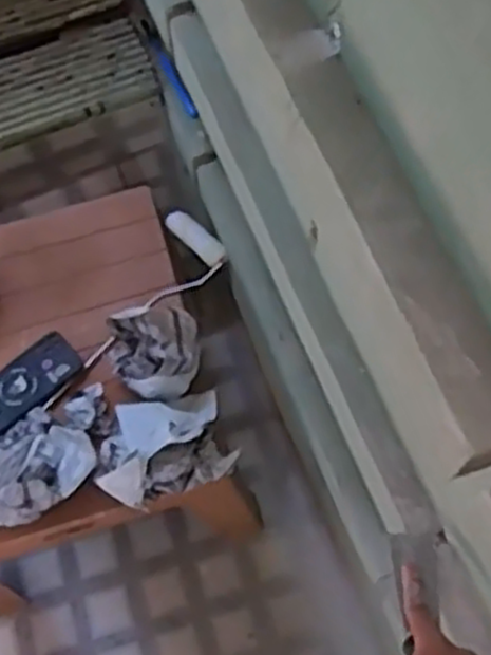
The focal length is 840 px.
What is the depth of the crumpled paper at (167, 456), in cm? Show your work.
Edges: (99, 462), (217, 416)
Real size ≈ 15.8 cm
Size in pixels = sqrt((217 - 99)^2 + (462 - 416)^2) = 127 px
Distance = focal length * real size / size in pixels = 840 * 15.8 / 127 = 104.5 cm
